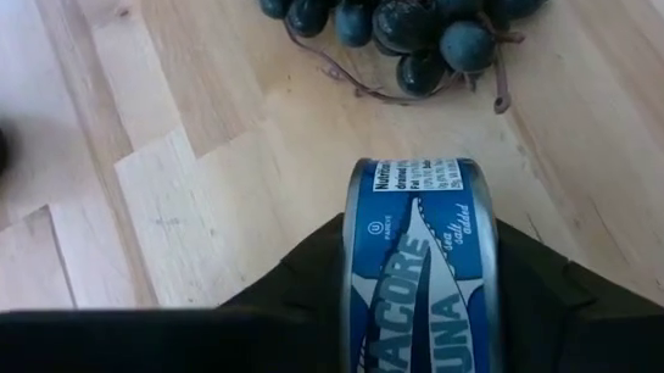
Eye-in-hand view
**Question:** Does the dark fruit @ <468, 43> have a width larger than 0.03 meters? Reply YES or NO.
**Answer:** NO

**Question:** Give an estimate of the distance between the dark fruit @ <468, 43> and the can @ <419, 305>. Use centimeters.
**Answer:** 8.6 centimeters

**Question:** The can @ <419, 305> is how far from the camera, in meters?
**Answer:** 0.075 meters

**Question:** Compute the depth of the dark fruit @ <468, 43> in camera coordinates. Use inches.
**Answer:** 5.0 inches

